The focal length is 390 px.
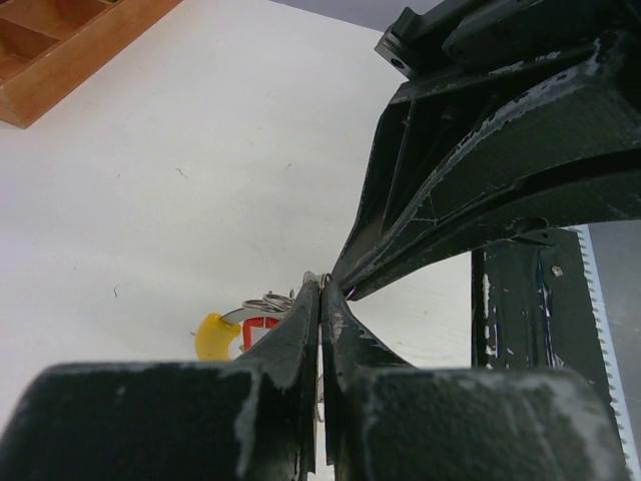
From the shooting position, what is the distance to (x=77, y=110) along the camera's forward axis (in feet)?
1.352

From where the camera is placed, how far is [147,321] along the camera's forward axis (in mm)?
309

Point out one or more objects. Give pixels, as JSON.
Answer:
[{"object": "yellow tag", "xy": [214, 336]}, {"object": "red-tagged key", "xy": [257, 331]}]

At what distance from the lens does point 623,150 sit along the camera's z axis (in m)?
0.078

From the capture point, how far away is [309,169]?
0.423m

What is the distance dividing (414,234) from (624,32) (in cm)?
7.3

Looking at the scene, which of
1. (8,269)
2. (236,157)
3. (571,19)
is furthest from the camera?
(236,157)

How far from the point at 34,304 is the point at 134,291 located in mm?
73

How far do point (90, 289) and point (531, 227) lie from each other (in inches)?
12.81

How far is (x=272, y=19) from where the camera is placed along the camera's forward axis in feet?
1.863

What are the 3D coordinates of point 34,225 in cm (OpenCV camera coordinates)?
(-25.4, -1.2, 33.5)

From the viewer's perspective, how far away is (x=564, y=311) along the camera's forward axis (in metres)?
0.376

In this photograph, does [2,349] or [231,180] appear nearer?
[2,349]

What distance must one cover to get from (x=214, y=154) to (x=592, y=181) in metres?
0.377

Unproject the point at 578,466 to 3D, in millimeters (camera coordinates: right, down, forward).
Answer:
(19, 17, 29)

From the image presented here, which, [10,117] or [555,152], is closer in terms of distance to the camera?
[555,152]

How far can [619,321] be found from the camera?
38.2cm

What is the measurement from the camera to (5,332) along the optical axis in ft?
0.943
